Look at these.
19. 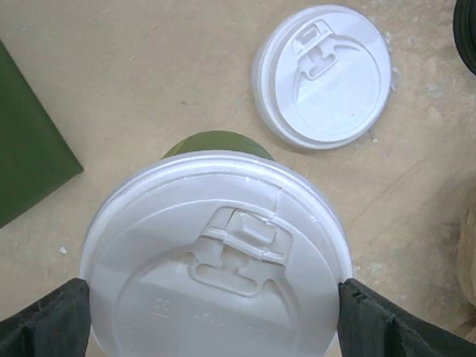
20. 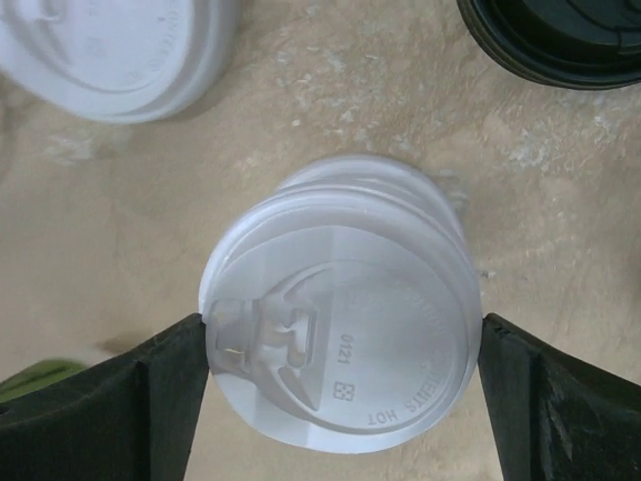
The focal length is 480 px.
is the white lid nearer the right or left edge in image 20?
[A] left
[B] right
A

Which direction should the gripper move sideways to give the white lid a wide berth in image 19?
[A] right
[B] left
B

